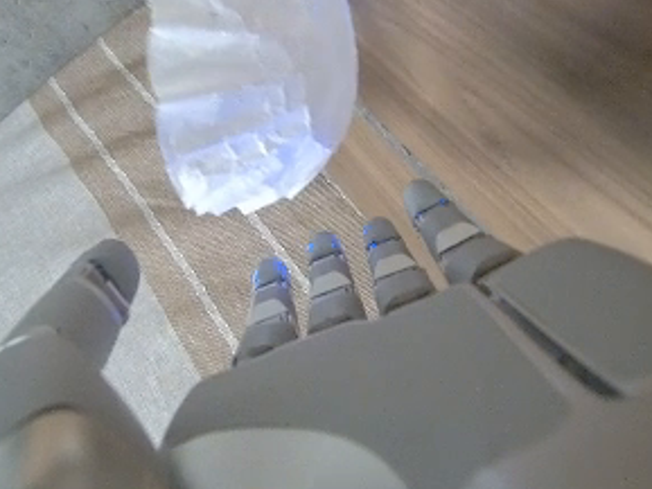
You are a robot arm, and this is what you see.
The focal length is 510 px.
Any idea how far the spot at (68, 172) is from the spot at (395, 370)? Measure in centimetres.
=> 84.1 cm
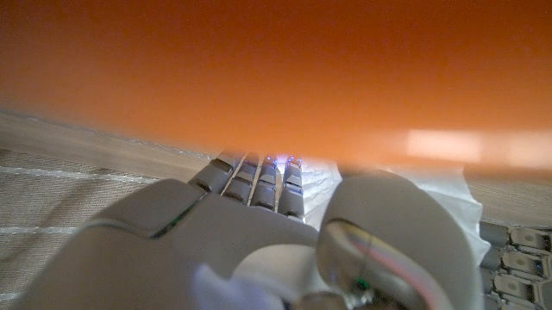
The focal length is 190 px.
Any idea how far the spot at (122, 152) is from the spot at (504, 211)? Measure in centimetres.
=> 62.4 cm
